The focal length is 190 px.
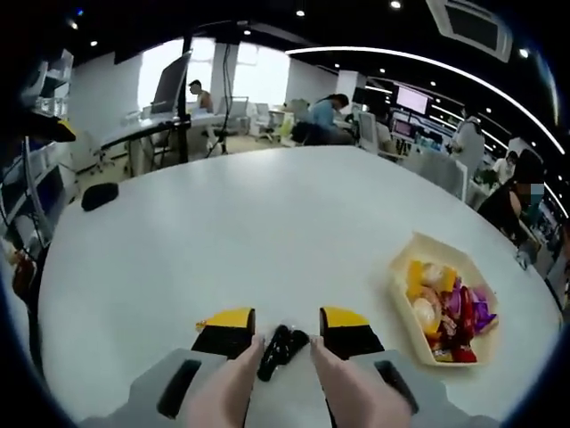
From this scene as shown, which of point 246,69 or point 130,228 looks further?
point 246,69

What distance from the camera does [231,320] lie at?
0.079m

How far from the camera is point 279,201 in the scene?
0.313 meters

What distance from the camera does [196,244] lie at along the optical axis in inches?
8.04

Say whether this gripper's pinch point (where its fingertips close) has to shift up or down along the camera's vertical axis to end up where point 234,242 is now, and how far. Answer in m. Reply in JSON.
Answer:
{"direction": "up", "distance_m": 0.030}

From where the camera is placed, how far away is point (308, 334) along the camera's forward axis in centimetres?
13.7

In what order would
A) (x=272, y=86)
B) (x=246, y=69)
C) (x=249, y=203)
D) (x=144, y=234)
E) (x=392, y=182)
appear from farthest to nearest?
(x=272, y=86), (x=246, y=69), (x=392, y=182), (x=249, y=203), (x=144, y=234)

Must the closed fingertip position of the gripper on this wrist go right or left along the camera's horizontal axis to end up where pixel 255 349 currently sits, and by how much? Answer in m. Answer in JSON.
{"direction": "left", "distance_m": 0.025}

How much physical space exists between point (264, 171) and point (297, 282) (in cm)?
29.5

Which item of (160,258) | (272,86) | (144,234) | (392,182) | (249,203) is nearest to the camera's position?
(160,258)

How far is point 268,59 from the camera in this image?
3.716 m

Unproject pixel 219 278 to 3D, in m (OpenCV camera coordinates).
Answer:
(-0.068, 0.057, 0.172)

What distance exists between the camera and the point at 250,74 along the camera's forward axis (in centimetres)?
374.5

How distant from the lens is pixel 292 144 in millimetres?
3549

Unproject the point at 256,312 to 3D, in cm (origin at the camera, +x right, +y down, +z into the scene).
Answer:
(-2.7, 8.0, 15.0)

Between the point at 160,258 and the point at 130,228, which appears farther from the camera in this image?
the point at 130,228

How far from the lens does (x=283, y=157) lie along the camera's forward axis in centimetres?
52.7

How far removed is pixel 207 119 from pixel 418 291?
1999 mm

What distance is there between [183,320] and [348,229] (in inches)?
9.54

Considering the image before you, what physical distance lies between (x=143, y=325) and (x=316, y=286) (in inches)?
6.81

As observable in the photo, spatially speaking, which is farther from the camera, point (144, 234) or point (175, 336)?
point (144, 234)

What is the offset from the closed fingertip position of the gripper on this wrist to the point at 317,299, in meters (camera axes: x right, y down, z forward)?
(0.017, 0.020, 0.042)

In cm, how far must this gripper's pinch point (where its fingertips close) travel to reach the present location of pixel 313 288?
5.5

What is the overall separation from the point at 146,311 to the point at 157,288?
29 mm

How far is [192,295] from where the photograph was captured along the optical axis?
150 mm

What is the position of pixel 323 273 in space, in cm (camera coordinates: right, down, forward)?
(3.8, 5.7, 19.7)

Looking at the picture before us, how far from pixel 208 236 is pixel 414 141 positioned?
111.49 inches
